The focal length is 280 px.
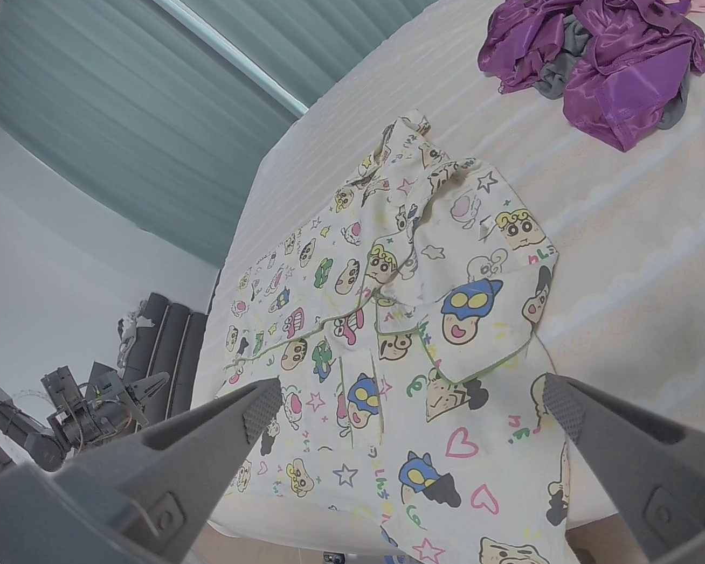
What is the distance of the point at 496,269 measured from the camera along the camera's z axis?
0.21 meters

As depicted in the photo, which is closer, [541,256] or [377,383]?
[541,256]

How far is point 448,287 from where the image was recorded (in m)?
0.23

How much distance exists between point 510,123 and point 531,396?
29.7 centimetres

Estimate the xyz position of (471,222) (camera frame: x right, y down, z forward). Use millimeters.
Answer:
(115, -57, 248)

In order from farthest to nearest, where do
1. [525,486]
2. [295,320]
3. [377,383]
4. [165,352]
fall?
[165,352] > [295,320] > [377,383] > [525,486]

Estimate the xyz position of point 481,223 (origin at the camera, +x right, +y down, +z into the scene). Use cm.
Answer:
(12.0, -5.4, 23.8)

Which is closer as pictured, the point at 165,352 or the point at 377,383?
the point at 377,383

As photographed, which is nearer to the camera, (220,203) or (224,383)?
(224,383)

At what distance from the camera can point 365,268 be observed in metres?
0.32

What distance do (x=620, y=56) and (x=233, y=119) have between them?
1.90 metres

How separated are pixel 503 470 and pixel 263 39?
1.81m

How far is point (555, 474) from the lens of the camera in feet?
0.40

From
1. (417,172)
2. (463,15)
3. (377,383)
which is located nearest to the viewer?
(377,383)

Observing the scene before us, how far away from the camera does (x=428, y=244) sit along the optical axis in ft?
0.88

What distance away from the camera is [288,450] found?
1.020 ft

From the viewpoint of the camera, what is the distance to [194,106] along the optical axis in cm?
142.8

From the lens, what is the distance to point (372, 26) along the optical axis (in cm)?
111.7

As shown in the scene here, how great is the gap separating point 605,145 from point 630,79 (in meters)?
0.07

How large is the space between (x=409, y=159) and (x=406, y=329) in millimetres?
229

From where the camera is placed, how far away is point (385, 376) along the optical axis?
0.25 metres

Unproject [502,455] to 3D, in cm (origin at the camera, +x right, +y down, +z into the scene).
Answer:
(8.9, 11.4, 14.8)

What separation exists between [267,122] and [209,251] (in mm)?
1357
